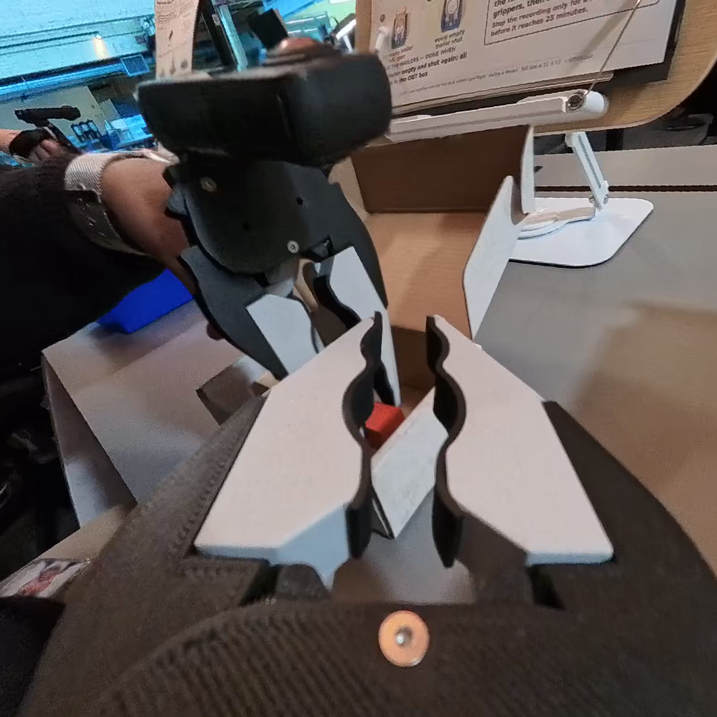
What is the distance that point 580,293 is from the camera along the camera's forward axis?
33.0cm

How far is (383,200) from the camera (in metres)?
0.33

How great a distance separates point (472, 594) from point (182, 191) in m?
0.21

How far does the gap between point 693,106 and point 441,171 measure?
2312 mm

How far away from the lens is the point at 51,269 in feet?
0.87

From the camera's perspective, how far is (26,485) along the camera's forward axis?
4.254 ft

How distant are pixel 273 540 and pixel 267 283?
5.96 inches

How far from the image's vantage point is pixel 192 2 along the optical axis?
3.736 ft

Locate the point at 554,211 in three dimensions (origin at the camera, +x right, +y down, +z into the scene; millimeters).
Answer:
(232, -172, 455)

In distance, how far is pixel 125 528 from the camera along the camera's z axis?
2.83 inches

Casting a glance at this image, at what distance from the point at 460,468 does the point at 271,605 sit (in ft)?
0.12

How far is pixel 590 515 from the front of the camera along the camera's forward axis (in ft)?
0.21

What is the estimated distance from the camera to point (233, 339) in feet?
0.63

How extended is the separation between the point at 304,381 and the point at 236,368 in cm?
20.9

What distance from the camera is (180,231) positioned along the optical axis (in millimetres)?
218

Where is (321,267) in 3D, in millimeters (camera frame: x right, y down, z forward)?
(-18, -49, 222)

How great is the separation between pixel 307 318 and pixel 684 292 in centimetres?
29.1

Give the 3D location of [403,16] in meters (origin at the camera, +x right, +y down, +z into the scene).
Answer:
(0.046, -0.324, 0.383)
